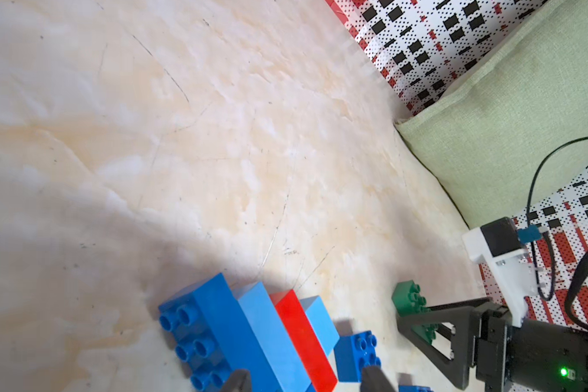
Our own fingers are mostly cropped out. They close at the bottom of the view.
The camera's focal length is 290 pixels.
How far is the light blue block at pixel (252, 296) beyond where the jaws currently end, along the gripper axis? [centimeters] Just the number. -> 5.9
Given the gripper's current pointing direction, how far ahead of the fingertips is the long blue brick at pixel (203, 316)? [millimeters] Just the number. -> 38
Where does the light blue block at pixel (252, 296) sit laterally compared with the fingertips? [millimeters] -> left 28
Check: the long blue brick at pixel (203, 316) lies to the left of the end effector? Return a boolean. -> true
